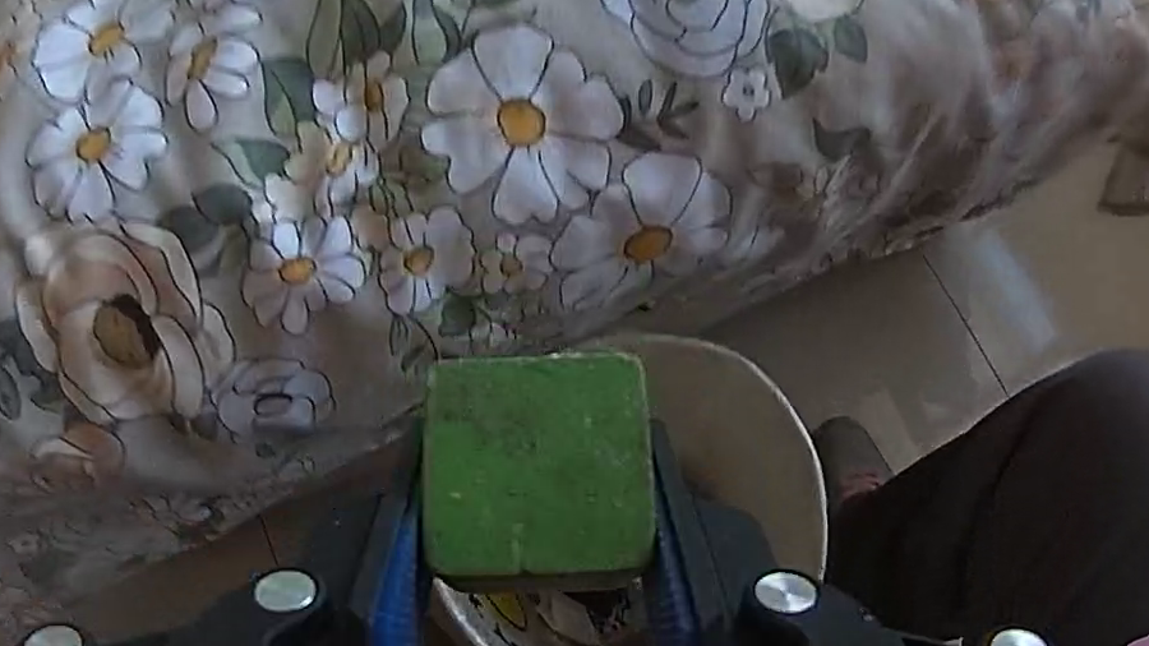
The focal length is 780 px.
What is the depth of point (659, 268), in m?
0.344
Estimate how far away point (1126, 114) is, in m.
0.440
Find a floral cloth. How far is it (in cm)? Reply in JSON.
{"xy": [49, 151], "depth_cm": 27.2}
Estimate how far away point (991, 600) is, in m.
0.358
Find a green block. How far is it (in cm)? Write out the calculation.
Position in the image: (538, 467)
Edges: (423, 473), (653, 470)
Apparent size = √((653 − 423)² + (473 − 470)²) = 230 px
Actual size ≈ 2.9 cm
Distance = focal length × actual size / apparent size = 780 × 2.9 / 230 = 9.8 cm
